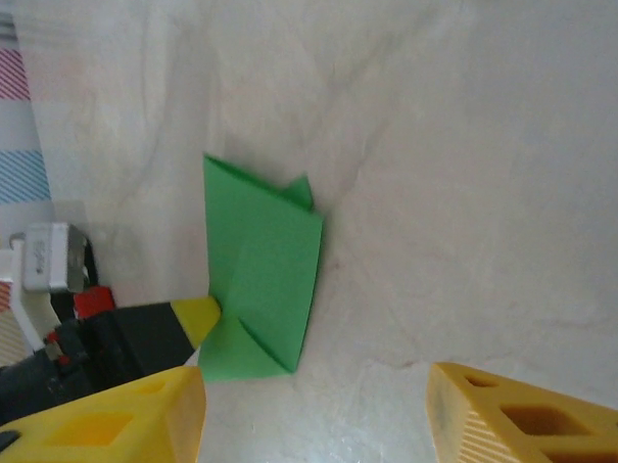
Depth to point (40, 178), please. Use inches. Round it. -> 27
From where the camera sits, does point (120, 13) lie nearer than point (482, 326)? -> No
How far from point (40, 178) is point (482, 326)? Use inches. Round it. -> 30
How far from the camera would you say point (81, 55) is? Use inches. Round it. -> 16
